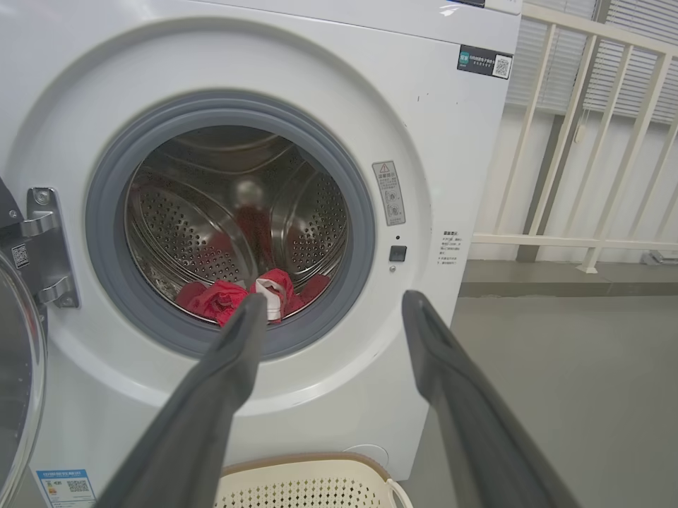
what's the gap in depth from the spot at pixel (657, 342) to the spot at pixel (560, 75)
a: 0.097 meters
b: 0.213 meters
b: 0.213 meters
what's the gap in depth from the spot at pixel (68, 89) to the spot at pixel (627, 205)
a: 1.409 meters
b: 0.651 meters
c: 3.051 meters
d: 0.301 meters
a: 1.409 meters
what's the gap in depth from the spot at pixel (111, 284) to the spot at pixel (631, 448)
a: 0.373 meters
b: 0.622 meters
a: 0.373 meters
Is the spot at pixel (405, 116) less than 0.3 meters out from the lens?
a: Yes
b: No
b: No
